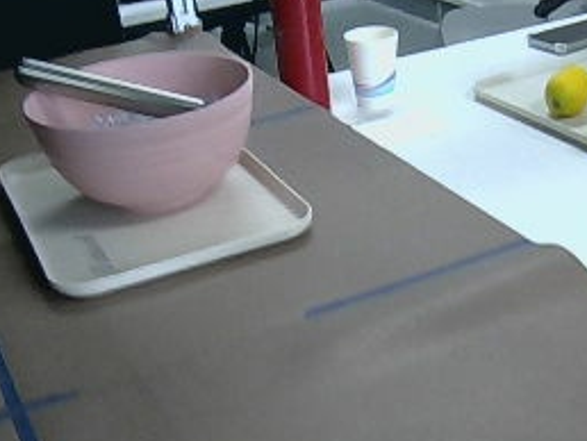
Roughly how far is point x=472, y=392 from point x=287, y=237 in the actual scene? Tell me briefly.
Roughly 27 cm in a straight line.
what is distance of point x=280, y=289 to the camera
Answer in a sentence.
That's 78 cm.
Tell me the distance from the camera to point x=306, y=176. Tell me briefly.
About 98 cm.
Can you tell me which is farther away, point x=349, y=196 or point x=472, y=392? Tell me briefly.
Point x=349, y=196, by depth.
